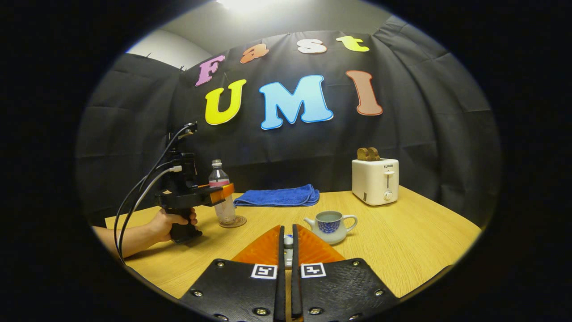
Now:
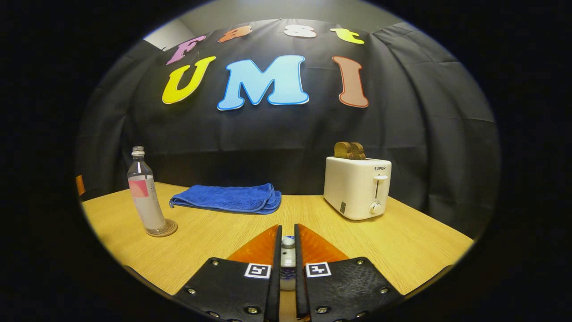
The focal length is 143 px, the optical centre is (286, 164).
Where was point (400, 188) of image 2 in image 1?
[416, 180]
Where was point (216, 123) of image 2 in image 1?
[262, 140]
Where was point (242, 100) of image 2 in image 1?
[281, 120]
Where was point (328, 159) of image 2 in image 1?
[353, 162]
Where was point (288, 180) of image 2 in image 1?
[324, 179]
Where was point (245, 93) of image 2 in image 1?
[282, 114]
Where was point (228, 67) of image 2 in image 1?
[260, 90]
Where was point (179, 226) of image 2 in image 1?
[247, 218]
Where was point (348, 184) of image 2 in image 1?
[367, 179]
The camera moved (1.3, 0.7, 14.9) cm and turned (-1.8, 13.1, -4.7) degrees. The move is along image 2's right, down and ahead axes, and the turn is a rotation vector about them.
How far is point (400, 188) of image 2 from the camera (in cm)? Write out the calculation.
Match in image 1: (416, 180)
Lens distortion: too large to triangulate
Depth by eye ≈ 48.3 cm
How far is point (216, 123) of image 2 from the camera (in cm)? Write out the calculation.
Match in image 1: (262, 140)
Lens distortion: too large to triangulate
Depth by eye ≈ 46.9 cm
